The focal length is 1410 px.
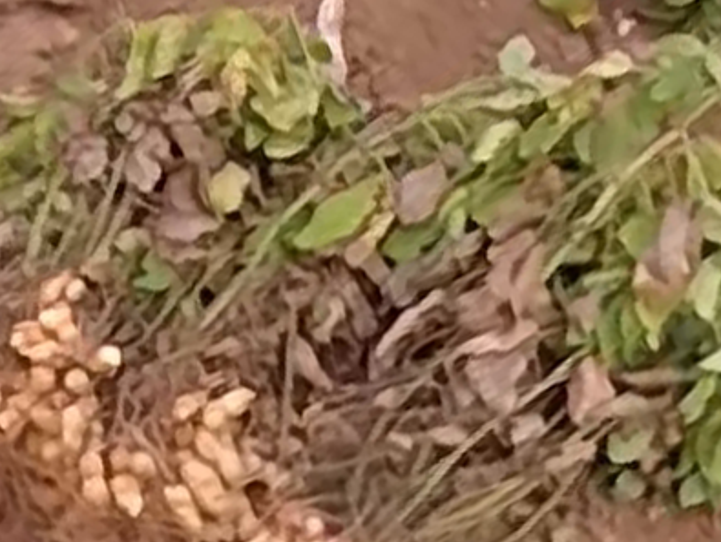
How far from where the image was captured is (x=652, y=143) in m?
0.82

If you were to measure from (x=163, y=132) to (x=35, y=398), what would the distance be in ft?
0.59

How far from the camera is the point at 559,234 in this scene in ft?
2.74

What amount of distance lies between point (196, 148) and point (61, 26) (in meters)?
0.52

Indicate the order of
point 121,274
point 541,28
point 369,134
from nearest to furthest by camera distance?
point 121,274
point 369,134
point 541,28

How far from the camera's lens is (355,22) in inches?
50.53

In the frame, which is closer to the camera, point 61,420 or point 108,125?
point 61,420

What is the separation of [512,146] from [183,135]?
199 mm

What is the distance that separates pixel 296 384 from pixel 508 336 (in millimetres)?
149

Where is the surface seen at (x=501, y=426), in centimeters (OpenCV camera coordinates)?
(7.5, 8.4, 77.5)

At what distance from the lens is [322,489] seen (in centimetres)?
79.6

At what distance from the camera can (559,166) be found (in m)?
0.85

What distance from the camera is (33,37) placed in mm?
1325

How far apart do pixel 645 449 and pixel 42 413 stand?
352 mm

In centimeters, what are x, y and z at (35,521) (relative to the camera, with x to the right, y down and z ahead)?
(-19.6, 15.2, 84.0)

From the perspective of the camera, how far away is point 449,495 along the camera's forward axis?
76.9cm

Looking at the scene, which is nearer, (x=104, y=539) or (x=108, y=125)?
(x=104, y=539)

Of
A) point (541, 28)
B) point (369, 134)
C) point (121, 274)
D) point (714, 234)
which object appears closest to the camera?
point (714, 234)

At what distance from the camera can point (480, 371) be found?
76.7 cm

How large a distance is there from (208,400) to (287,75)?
0.753 ft

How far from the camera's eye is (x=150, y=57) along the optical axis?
0.91 metres

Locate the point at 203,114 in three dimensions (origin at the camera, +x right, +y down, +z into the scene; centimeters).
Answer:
(-9.7, -9.7, 87.1)

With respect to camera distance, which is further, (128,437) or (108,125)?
(108,125)
